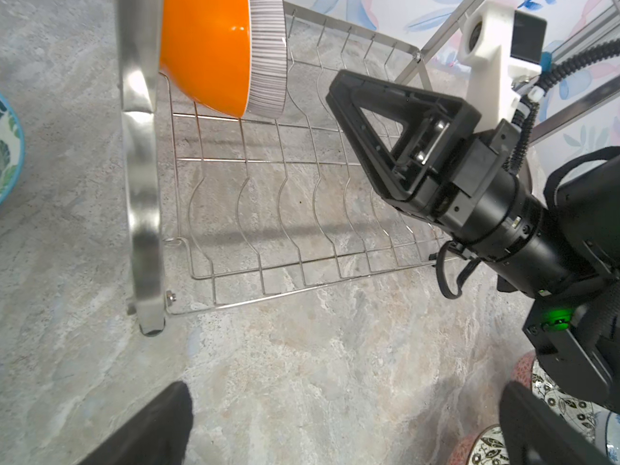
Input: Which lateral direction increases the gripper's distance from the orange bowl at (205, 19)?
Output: Right
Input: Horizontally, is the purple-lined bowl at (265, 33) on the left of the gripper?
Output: Yes
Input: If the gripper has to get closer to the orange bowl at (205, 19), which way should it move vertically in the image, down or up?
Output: Up
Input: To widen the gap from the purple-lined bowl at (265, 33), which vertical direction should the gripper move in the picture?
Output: Down
